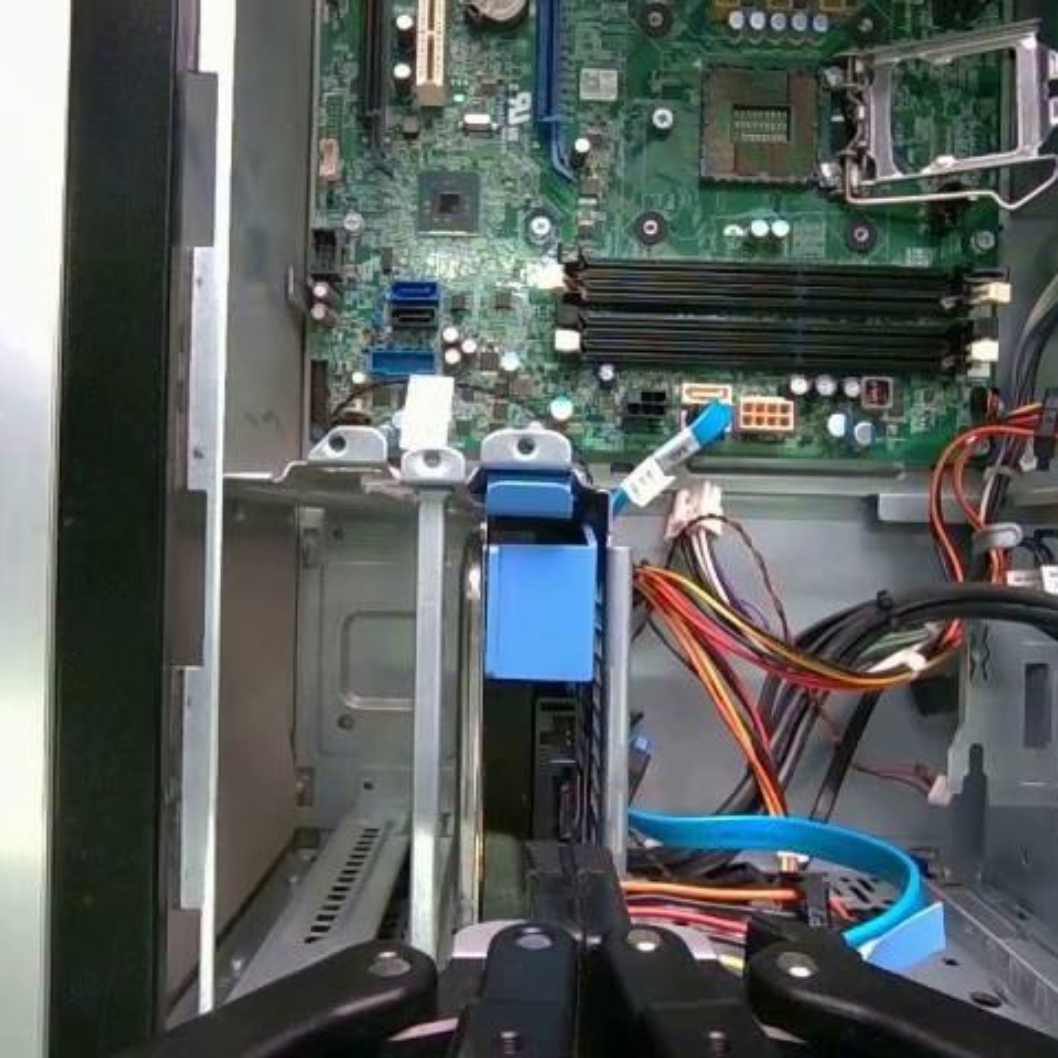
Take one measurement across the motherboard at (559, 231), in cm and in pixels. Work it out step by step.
Actual size ≈ 24.4 cm
Edges: (314, 231), (999, 231)
Size in pixels = 999 − 314 = 685 px
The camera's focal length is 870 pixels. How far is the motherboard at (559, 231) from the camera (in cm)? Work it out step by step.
Depth = focal length × actual size / size in pixels = 870 × 24.4 / 685 = 31.0 cm
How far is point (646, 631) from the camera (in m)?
0.324
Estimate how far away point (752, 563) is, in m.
0.320
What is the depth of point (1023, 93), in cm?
28.8
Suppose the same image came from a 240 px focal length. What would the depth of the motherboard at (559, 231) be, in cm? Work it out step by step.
Depth = focal length × actual size / size in pixels = 240 × 24.4 / 685 = 8.5 cm
